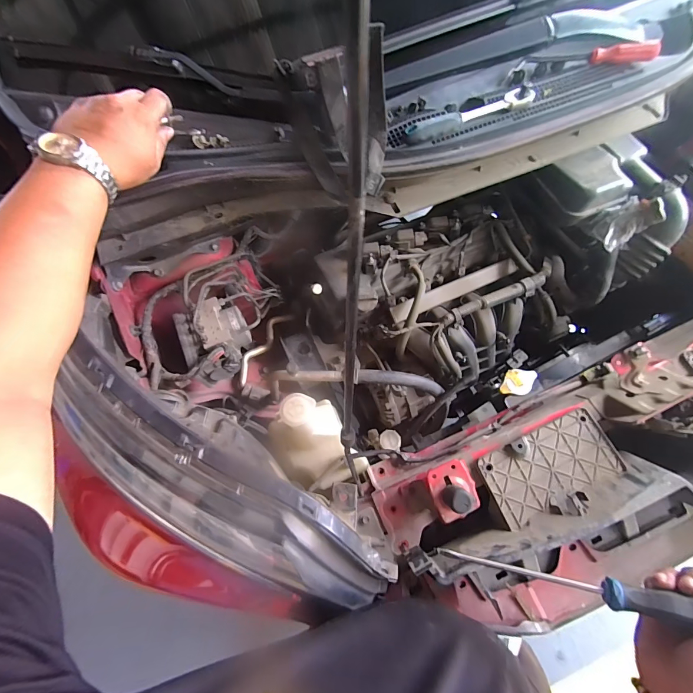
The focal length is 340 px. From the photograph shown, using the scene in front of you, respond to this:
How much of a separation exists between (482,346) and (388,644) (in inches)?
21.51

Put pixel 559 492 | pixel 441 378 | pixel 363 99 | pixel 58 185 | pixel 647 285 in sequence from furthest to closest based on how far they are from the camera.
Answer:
pixel 647 285 → pixel 441 378 → pixel 559 492 → pixel 58 185 → pixel 363 99

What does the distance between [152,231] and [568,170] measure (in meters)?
0.705

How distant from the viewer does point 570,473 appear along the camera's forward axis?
1.609 feet

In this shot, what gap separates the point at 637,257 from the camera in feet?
2.115

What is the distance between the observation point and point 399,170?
44.7cm

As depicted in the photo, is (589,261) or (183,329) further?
(589,261)

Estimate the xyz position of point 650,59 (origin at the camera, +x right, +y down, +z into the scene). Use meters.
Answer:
(0.441, -0.416, 0.500)

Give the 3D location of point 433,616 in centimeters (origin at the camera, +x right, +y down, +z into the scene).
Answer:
(9.2, 28.6, 36.5)

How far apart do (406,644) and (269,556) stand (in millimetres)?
169

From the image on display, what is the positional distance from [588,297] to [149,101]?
794 millimetres

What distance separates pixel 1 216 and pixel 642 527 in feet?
2.786

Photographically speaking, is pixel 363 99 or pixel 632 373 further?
pixel 632 373

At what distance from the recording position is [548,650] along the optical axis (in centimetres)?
117.1

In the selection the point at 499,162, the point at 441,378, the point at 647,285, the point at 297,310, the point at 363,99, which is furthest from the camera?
the point at 647,285

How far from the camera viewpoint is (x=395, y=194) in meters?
0.528

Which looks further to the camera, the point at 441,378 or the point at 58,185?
the point at 441,378

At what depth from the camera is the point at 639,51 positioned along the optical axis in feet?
1.612

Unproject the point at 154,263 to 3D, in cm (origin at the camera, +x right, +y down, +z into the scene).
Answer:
(-33.0, -14.3, 59.4)

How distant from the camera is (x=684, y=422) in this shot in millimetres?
490

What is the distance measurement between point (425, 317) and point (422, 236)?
0.557 feet

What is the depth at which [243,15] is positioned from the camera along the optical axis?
55.84 inches

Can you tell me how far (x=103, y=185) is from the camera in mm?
346
